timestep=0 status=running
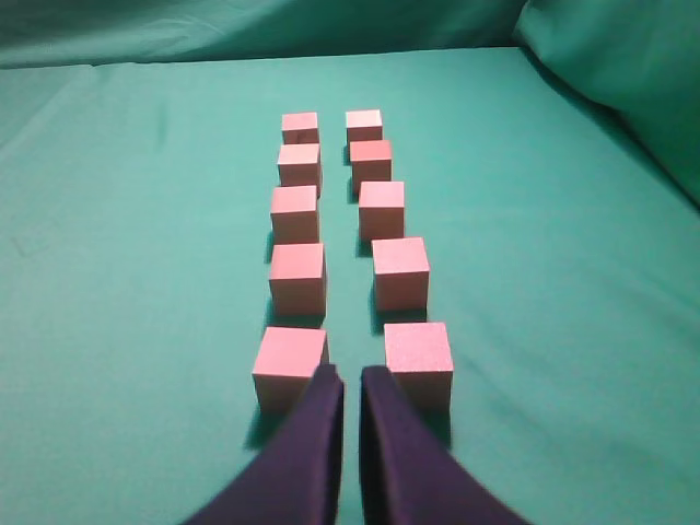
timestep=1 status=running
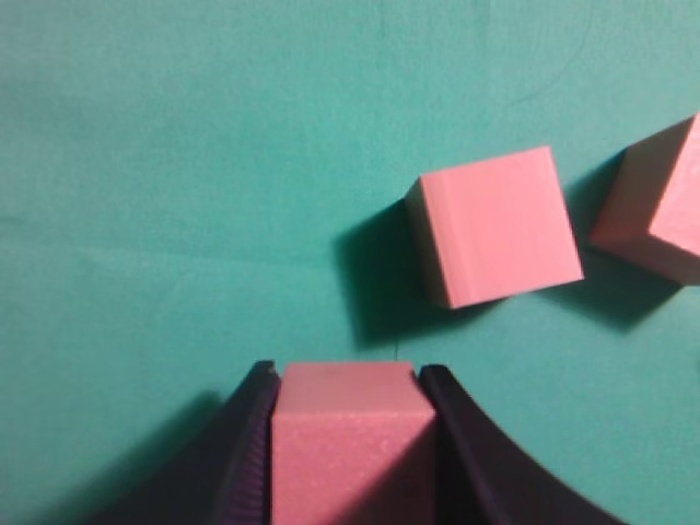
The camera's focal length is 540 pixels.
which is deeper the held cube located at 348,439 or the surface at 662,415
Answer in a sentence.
The surface at 662,415 lies farther out.
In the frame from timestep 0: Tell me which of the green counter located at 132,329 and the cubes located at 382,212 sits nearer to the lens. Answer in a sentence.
I'd say the green counter.
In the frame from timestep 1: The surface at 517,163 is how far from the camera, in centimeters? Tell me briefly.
Close to 12.0 centimeters.
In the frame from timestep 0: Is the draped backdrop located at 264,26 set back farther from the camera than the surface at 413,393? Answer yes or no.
yes
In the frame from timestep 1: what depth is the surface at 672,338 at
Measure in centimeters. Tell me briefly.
Roughly 14.7 centimeters.
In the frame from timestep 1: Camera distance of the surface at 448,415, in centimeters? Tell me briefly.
9.4 centimeters, roughly.
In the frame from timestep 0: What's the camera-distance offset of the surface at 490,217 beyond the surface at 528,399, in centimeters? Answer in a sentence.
The gap is 12.5 centimeters.
